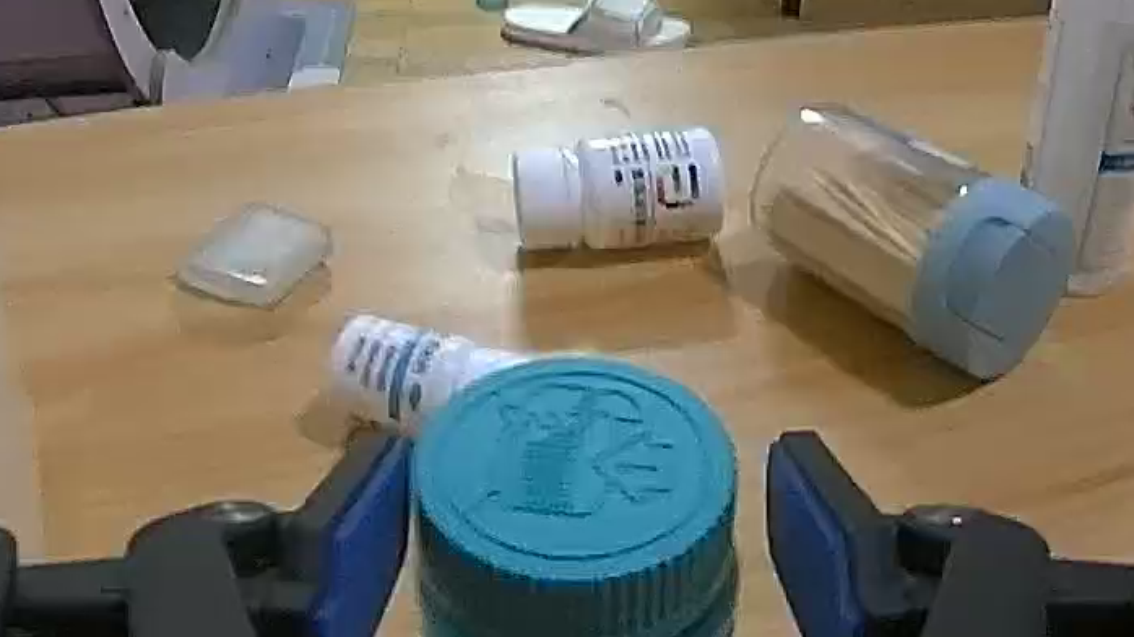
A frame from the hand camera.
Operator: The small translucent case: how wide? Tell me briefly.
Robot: My estimate is 1.4 inches.
